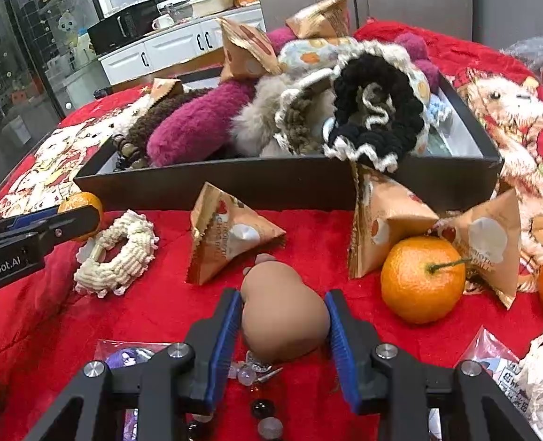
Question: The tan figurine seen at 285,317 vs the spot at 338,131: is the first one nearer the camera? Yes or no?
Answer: Yes.

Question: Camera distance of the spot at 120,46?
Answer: 60.0 in.

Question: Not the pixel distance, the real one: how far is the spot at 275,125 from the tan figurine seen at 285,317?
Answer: 4.8 in.

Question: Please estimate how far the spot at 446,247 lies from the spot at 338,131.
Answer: 2.9 in.

